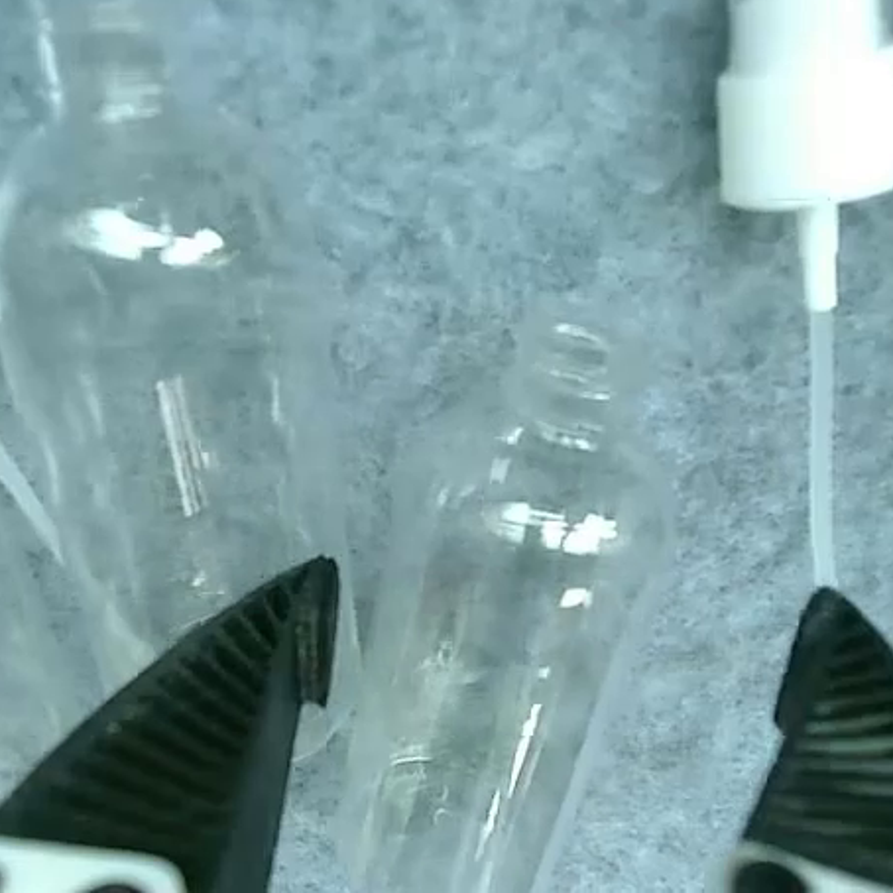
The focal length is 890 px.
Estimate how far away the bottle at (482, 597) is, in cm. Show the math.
Physical size ≈ 4.8 cm
Opposite edges: (387, 580), (642, 627)
Size in pixels = √((642 − 387)² + (627 − 580)²) = 259 px
Distance = focal length × physical size / size in pixels = 890 × 4.8 / 259 = 16.5 cm
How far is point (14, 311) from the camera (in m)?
0.14
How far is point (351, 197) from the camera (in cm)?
13.1
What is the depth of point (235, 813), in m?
0.08
